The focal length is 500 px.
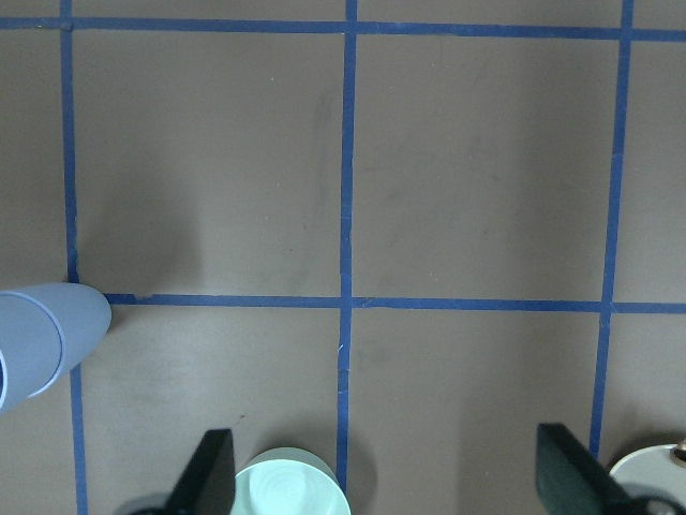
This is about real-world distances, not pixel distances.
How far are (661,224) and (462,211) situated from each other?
0.180 m

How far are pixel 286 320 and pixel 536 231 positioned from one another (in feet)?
0.780

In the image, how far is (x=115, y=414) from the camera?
18.09 inches

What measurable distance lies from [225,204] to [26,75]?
0.202 m

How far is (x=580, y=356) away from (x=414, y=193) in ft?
0.706

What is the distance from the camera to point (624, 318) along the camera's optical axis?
0.452 meters

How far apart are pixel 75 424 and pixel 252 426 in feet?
0.542

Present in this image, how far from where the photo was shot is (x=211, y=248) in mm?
442

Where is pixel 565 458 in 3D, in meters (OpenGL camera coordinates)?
(0.055, -0.052, -0.126)

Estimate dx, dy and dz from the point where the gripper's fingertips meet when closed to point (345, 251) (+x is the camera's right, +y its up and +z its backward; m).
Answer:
(-0.014, 0.062, -0.283)

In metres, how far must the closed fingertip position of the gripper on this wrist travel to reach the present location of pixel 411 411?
0.317

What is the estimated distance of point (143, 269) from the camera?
444 mm

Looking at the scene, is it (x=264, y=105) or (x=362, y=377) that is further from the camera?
(x=362, y=377)

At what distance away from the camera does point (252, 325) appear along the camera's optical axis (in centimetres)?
45.0

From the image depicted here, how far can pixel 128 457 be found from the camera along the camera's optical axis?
1.524ft

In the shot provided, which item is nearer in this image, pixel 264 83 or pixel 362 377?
pixel 264 83

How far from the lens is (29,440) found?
1.515 feet

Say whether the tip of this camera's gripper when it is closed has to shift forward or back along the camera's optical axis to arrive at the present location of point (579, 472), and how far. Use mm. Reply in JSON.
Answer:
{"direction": "back", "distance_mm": 41}

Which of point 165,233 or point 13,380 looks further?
point 165,233

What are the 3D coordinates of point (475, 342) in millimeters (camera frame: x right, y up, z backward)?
(115, -81, -453)

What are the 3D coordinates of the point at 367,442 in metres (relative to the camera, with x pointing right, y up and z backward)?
(0.017, -0.176, -0.464)

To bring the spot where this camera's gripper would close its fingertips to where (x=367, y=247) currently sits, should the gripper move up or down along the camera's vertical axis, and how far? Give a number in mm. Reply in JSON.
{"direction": "up", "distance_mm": 66}

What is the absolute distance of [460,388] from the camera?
1.504 ft

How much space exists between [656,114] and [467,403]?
306 mm

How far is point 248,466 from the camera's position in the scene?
16.64 inches
